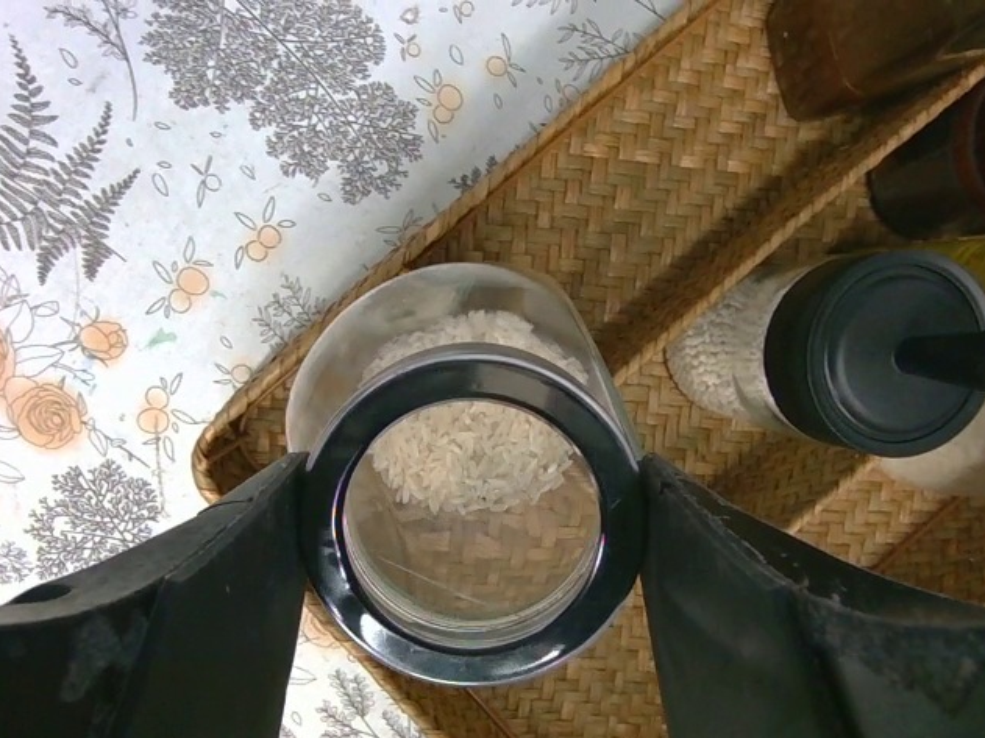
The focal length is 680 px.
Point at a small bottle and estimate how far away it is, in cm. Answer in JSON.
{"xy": [849, 351], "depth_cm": 19.4}
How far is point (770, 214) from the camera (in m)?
0.28
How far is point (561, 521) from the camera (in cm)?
12.9
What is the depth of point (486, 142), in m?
0.29
